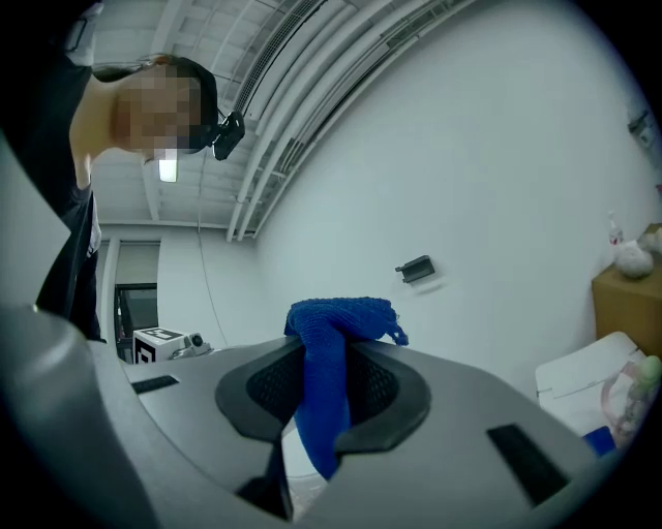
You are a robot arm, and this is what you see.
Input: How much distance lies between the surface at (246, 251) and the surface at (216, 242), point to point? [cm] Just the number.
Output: 52.3
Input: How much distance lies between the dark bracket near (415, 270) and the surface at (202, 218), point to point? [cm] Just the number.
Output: 290.8
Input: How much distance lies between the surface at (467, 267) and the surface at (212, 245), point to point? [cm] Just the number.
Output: 297.2
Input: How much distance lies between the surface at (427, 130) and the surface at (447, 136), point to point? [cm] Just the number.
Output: 13.2
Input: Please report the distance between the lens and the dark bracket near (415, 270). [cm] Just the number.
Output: 75.3
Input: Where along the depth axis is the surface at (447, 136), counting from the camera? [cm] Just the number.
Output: 60.2
